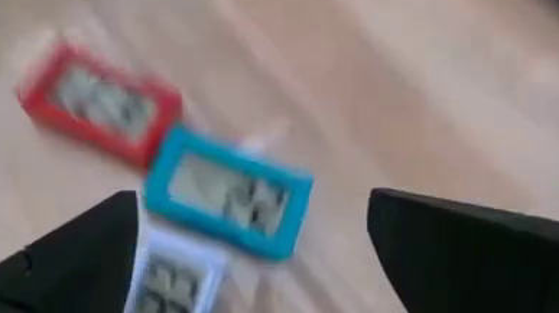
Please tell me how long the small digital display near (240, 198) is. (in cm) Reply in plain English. Around 4.6cm long.
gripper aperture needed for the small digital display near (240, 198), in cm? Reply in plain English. 2.0cm, roughly.
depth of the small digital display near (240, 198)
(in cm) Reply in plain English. 18.9cm or so.
